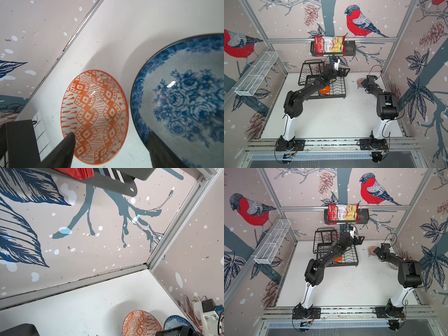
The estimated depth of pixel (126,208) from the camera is 42.2cm.
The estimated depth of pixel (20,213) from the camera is 31.5cm.
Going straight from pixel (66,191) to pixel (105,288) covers 27.9cm.
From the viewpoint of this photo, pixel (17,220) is 32.1cm away.
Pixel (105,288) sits 48.5cm from the camera.
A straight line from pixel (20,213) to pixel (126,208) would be 23.1cm long.
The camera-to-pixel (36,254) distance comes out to 38.5cm.
